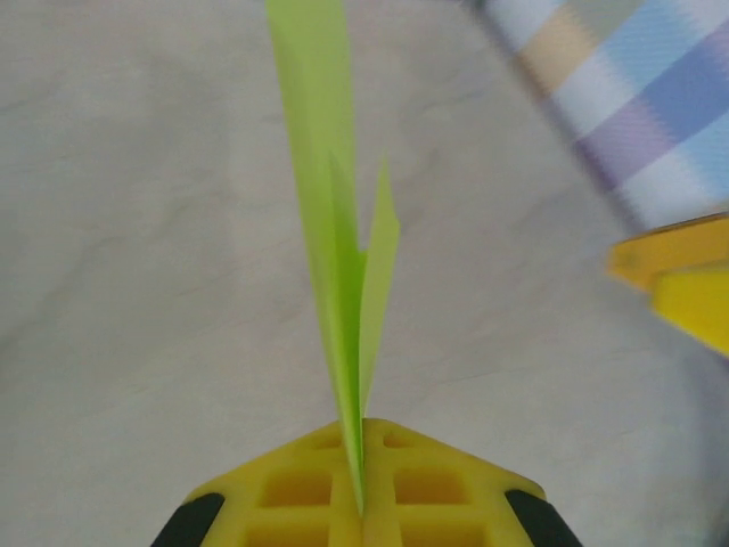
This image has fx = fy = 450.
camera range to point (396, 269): 39.1 centimetres.
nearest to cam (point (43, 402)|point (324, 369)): Point (43, 402).
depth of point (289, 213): 36.9 centimetres.
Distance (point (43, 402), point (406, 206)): 31.7 centimetres.
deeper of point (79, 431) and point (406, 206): Point (406, 206).
